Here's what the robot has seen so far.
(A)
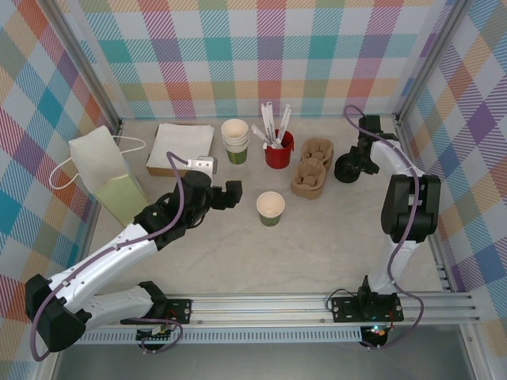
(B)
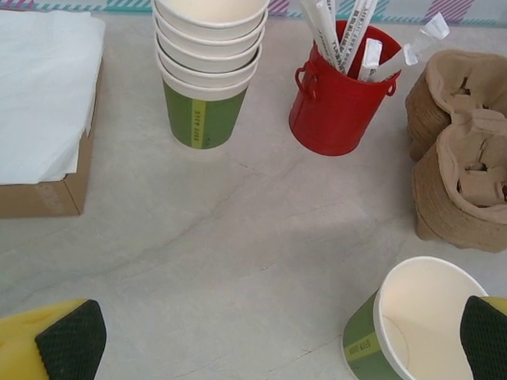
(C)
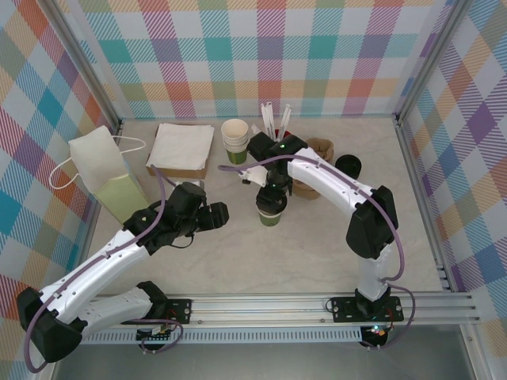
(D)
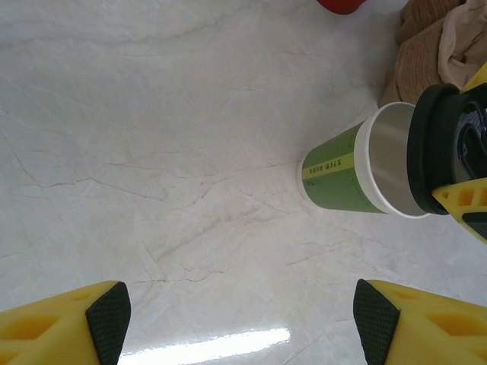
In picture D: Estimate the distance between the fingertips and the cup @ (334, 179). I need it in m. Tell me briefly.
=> About 0.179 metres.
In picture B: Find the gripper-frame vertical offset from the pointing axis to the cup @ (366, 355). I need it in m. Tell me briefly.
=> Offset is 0.156 metres down.
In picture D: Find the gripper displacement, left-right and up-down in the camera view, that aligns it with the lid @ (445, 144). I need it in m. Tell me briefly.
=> Move 0.120 metres to the right and 0.017 metres up.
